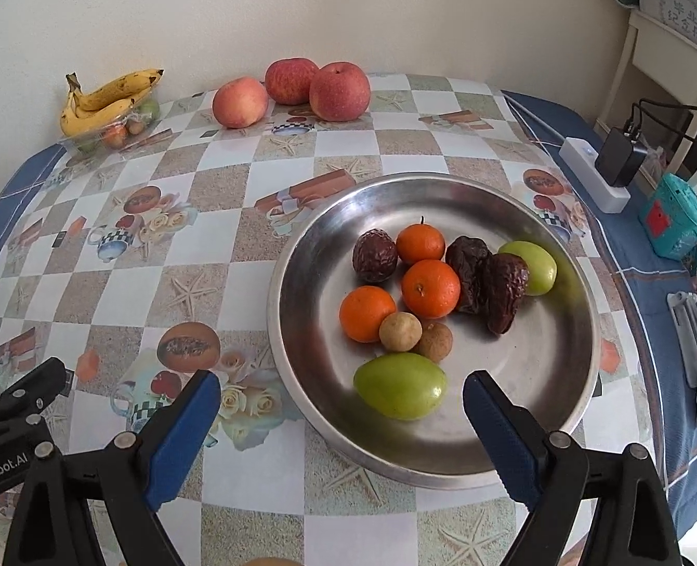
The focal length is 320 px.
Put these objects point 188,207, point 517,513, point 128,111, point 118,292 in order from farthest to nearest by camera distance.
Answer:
point 128,111
point 188,207
point 118,292
point 517,513

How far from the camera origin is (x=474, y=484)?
131mm

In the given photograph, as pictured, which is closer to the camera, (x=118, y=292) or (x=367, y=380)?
(x=367, y=380)

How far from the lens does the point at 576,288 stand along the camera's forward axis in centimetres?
19.9

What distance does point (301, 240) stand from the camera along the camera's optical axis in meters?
0.217

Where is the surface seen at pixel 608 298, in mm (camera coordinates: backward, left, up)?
(-219, -238, -14)

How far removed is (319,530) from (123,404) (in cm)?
16.3

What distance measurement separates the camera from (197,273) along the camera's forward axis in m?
0.243

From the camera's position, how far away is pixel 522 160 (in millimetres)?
303

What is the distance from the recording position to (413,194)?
257 mm

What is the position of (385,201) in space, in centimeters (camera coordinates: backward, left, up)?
(-25.5, -3.1, 6.7)

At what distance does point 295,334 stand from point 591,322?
0.681 ft

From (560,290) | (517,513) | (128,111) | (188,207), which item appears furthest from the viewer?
(128,111)

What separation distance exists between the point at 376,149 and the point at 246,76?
313 millimetres

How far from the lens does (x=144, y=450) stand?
2.39 inches

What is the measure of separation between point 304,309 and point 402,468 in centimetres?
12.0

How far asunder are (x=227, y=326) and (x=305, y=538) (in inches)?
6.05

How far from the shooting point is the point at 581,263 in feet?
0.799

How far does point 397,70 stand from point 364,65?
0.055 m

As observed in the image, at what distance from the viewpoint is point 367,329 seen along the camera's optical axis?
0.191m

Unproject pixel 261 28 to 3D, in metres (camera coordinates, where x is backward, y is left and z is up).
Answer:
(-0.364, 0.132, 0.397)

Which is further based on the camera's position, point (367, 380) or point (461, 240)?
point (461, 240)
